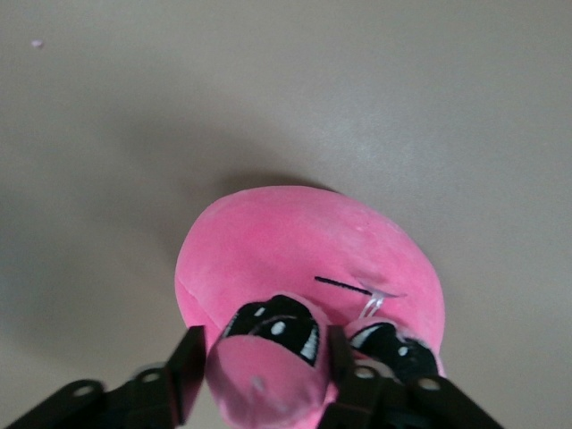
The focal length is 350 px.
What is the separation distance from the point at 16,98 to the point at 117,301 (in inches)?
7.45

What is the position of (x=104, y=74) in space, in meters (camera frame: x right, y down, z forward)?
(-0.147, -0.113, 0.274)

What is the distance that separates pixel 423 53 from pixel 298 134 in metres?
0.114

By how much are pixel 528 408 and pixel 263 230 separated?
12.88 inches

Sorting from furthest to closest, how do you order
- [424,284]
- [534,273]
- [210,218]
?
[534,273]
[424,284]
[210,218]

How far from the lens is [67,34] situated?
0.268 m

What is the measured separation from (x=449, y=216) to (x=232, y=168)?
0.185 m

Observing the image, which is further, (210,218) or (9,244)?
(9,244)

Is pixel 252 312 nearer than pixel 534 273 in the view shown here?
Yes

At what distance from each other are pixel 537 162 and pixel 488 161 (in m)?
0.040

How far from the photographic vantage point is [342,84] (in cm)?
27.0

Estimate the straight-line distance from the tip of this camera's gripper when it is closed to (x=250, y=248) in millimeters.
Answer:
50

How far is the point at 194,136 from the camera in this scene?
0.924ft

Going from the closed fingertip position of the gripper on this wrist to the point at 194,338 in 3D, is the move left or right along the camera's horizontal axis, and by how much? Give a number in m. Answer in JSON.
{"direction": "left", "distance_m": 0.028}

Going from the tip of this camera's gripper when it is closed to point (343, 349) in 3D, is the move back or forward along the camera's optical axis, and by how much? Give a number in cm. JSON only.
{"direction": "back", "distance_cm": 3.1}

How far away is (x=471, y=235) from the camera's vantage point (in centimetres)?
29.2

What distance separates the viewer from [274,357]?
0.126m

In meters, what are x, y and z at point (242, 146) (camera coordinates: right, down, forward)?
(-0.037, -0.057, 0.282)

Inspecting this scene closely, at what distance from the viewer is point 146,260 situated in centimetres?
30.5

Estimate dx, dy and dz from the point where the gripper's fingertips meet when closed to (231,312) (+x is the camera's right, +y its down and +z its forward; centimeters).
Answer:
(-2.0, -0.8, 2.3)

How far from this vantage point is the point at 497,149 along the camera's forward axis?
0.908 feet

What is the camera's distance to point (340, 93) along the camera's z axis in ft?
0.890

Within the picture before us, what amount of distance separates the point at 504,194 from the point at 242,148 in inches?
8.64

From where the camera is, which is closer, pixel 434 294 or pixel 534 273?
pixel 434 294

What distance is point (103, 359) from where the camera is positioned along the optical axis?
1.074 feet

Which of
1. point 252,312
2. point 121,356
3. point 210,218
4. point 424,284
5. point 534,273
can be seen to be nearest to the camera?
point 252,312

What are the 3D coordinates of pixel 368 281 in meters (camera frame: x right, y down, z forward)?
(0.045, 0.037, 0.194)
